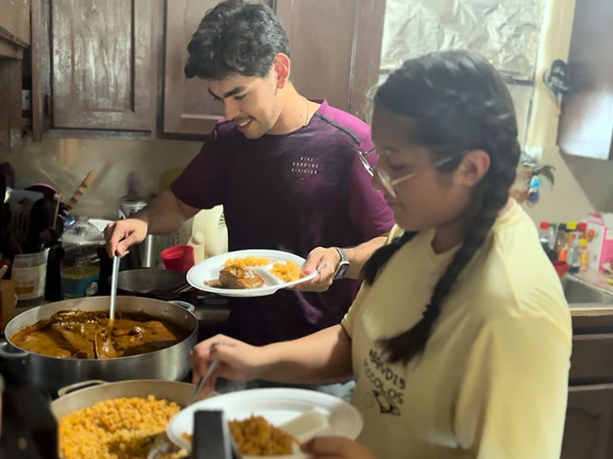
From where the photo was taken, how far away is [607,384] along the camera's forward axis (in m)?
2.28

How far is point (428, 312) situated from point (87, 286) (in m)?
1.35

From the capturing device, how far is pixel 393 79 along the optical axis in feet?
2.95

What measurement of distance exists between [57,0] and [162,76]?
369 mm

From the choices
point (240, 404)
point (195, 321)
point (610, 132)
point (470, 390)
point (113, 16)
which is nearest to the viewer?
point (470, 390)

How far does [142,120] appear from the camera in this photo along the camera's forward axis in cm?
206

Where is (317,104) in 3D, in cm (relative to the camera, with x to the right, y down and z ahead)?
(3, -34, 179)

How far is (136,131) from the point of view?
6.83 feet

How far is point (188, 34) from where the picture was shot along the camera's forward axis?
2.01 m

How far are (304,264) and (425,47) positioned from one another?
4.50 ft

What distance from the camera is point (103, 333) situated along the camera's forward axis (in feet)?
4.73

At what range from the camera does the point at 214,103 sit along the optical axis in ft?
6.85

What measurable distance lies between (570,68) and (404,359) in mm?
2129

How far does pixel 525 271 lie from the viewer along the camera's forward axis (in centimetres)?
83

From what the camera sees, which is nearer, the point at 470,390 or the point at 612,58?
the point at 470,390

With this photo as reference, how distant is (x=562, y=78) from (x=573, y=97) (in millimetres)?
91

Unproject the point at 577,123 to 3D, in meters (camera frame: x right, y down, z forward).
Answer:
(1.07, -0.42, 2.60)

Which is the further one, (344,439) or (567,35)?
(567,35)

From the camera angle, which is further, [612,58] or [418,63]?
[612,58]

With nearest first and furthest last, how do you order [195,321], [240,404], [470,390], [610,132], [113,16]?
[470,390]
[240,404]
[195,321]
[113,16]
[610,132]

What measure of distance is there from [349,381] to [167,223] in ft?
2.95

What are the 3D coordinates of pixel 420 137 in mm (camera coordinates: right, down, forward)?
(151, -123, 870)

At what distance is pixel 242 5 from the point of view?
159 cm
